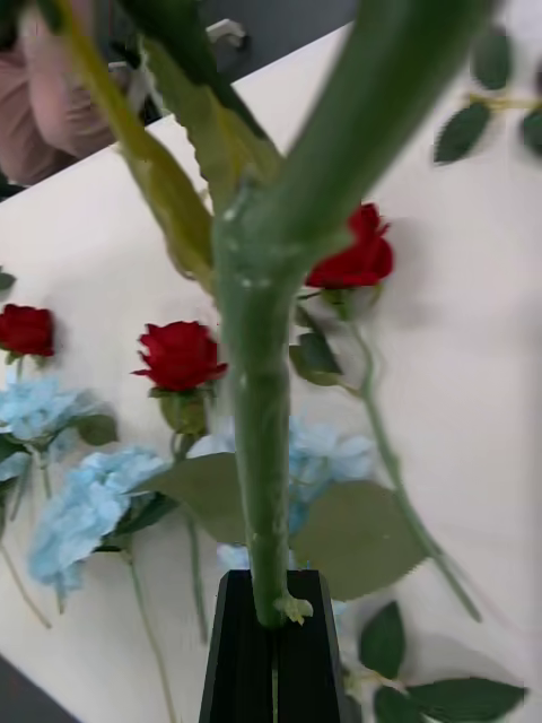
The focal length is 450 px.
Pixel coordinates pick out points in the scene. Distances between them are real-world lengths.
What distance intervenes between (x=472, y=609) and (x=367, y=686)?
0.107 metres

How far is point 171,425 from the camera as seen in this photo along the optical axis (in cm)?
44.1

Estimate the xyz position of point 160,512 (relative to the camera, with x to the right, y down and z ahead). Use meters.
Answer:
(-0.091, 0.131, 0.388)

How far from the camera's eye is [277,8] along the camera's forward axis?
1.887 metres

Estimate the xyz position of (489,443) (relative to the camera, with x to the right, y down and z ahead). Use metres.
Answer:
(0.150, 0.054, 0.294)

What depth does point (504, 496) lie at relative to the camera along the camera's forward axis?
0.943ft

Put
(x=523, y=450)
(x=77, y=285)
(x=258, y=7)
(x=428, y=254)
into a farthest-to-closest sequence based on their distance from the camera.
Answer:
1. (x=258, y=7)
2. (x=77, y=285)
3. (x=428, y=254)
4. (x=523, y=450)

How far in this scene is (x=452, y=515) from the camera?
0.305 meters

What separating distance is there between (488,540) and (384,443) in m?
0.093

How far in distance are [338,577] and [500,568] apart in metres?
0.111

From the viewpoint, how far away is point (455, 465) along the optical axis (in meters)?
0.306

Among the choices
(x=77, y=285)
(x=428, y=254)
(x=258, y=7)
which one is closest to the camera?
(x=428, y=254)

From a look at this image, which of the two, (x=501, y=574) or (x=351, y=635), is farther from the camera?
(x=351, y=635)

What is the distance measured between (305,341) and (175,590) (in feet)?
0.985

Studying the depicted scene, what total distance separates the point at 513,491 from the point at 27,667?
26.85 inches

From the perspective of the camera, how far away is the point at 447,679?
29.5cm

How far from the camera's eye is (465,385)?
1.004ft

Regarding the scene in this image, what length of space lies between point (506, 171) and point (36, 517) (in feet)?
2.245

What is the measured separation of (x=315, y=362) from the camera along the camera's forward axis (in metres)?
0.335

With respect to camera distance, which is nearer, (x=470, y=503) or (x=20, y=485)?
(x=470, y=503)

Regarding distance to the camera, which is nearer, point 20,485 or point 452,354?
point 452,354

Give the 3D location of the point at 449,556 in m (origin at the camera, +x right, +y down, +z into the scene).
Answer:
(0.127, 0.133, 0.304)

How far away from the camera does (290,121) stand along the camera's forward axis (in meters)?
0.411
